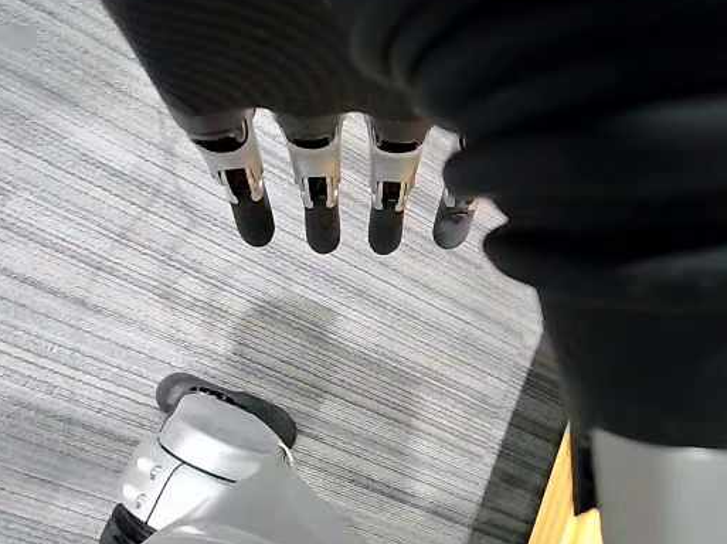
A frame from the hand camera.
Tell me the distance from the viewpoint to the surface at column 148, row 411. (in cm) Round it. Approximately 51 cm
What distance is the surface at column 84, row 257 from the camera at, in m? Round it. Approximately 0.52 m
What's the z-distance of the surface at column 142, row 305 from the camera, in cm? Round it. Approximately 53 cm
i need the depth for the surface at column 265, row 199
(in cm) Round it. Approximately 17 cm
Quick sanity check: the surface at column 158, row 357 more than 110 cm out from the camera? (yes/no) No
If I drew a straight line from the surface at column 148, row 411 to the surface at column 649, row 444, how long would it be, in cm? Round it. Approximately 57 cm
